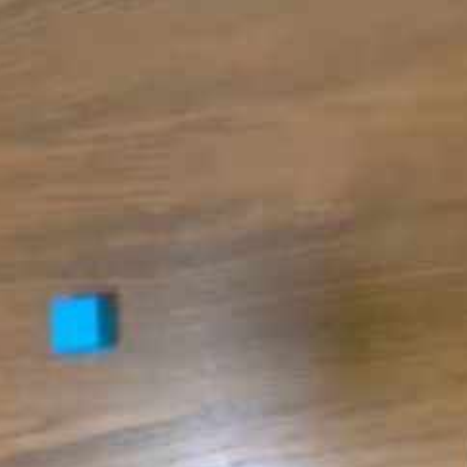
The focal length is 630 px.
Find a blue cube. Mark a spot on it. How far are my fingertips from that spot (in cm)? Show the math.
Where the fingertips would meet: at (168, 438), depth ≈ 9.9 cm
Blue cube: at (82, 311), depth ≈ 32.1 cm
Ahead = object depth - fingertip depth = 32.1 - 9.9 = 22.2 cm
Right of the fingertips ≈ -4.3 cm
Down from the fingertips ≈ 0.4 cm
Distance = √(ahead² + right² + down²) = √(22.2² + (-4.3)² + 0.4²) = 22.6 cm
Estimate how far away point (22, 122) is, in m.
0.39
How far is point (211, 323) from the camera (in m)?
0.33
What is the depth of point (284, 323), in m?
0.32
